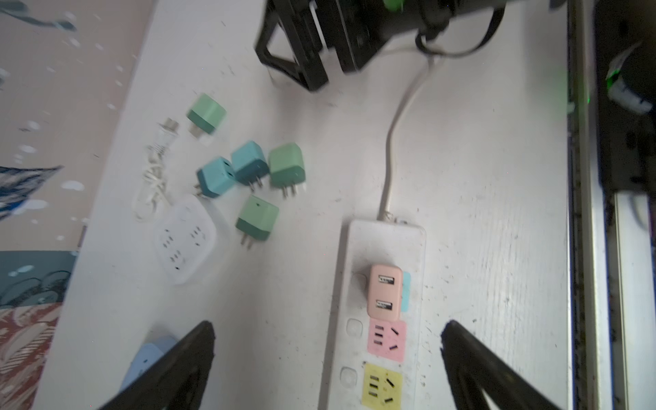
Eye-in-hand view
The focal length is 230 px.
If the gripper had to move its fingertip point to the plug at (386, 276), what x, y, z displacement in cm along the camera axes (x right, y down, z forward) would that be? [4.9, 0.8, 9.4]
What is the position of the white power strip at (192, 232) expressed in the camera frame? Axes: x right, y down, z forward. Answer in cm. [-18.2, 4.2, 31.3]
